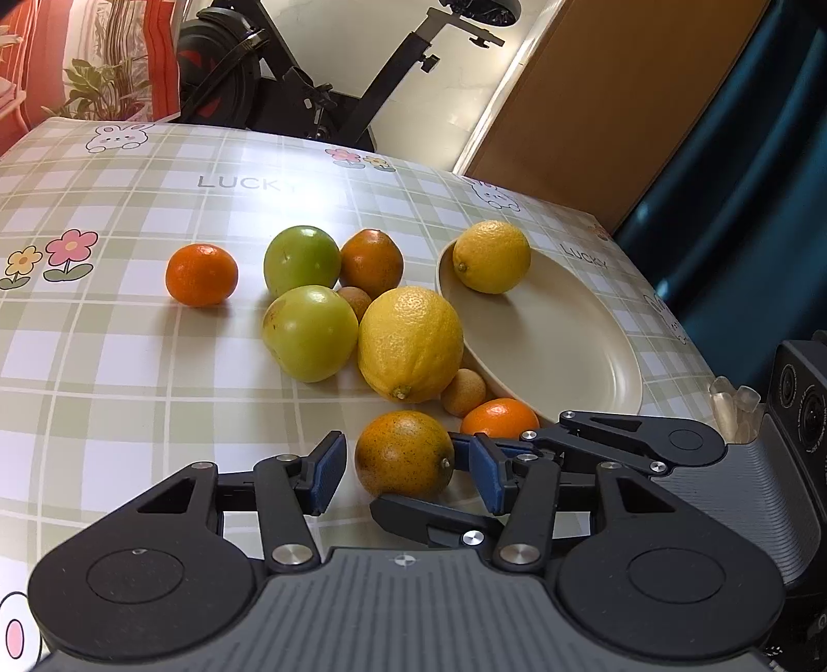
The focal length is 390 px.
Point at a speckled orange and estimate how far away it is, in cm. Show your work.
Location: (404, 455)
Opposite edges: (354, 452), (454, 455)
Span in pixels = √((454 - 354)² + (455 - 452)²) = 100 px
True span ≈ 3.9 cm
Distance from the camera = focal length · true span / span in pixels = 390 · 3.9 / 100 = 15.2 cm
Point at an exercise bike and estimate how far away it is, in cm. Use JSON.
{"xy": [310, 93], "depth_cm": 69.6}
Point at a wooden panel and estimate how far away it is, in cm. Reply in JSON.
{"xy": [595, 104], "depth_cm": 50.6}
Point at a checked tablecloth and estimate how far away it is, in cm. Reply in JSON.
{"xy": [155, 362], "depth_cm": 16.5}
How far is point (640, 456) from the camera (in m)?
0.15
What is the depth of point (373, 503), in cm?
13.9
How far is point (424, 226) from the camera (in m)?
0.34
